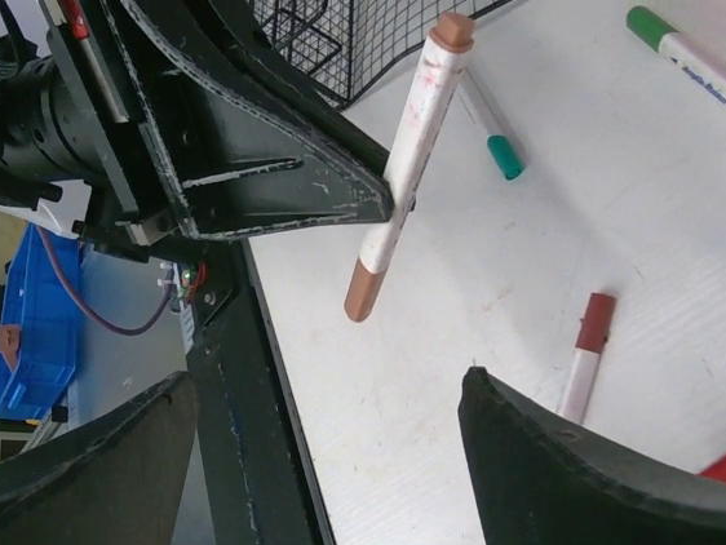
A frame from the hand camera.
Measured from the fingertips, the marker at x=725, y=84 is 24.9 cm away.
